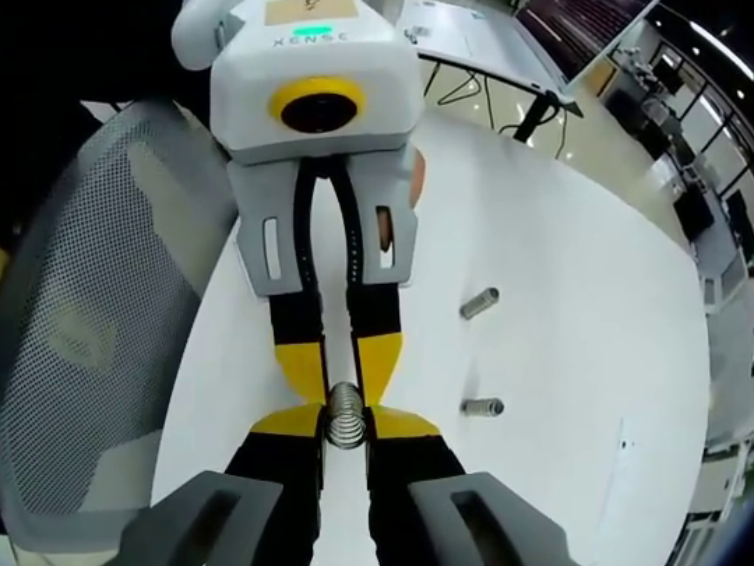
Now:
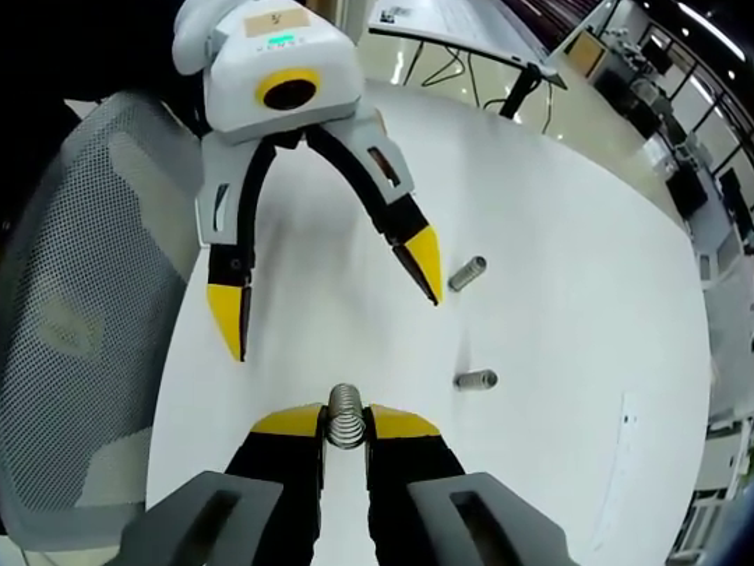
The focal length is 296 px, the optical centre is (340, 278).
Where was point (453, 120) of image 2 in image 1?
[469, 144]
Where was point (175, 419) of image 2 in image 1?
[183, 431]
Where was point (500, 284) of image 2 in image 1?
[511, 312]
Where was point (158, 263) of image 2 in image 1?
[172, 276]
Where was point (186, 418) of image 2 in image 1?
[194, 431]
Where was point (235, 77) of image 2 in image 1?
moved
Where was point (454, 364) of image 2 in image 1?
[462, 390]
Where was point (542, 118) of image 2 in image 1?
[555, 142]
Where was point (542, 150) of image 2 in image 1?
[554, 175]
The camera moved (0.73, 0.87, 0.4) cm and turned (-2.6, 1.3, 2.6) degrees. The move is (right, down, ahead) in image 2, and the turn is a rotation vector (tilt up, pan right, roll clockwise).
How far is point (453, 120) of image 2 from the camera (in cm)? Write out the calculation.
In image 1: (469, 144)
Lens distortion: too large to triangulate
Depth by eye ≈ 38.7 cm
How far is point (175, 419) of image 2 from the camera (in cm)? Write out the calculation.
In image 1: (183, 431)
Lens distortion: too large to triangulate
Depth by eye ≈ 22.1 cm
